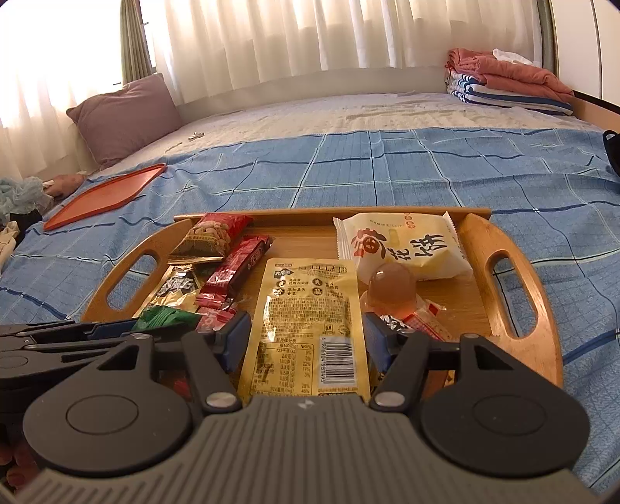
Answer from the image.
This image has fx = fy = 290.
**Question:** Depth-wise, which is further back, the spot at column 174, row 171 or the spot at column 404, row 170?
**Answer:** The spot at column 174, row 171.

**Question:** Which is the far one, the spot at column 204, row 116 or the spot at column 343, row 241?
**Answer:** The spot at column 204, row 116.

**Question:** Estimate the camera's range to the spot at column 450, row 283. (Unit: centimeters)
**Answer:** 21.3 centimetres.

**Question:** Are the camera and the spot at column 187, row 54 separated by more than 80 centimetres?
**Answer:** Yes.

